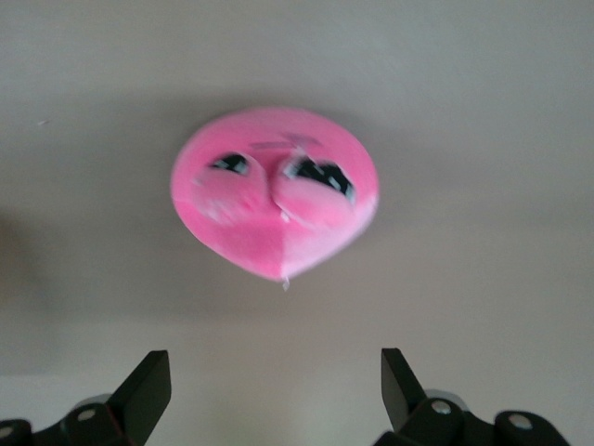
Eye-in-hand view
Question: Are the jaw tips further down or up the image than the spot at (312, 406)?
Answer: up

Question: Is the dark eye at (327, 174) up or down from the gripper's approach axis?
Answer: up

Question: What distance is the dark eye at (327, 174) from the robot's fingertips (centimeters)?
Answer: 13.4 cm

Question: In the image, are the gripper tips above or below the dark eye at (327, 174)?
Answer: below

